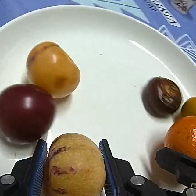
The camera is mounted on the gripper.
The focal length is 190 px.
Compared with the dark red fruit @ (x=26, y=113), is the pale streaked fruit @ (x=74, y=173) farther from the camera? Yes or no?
no

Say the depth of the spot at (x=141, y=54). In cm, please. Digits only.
22.2

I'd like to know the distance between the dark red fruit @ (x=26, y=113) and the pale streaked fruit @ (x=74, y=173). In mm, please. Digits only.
47

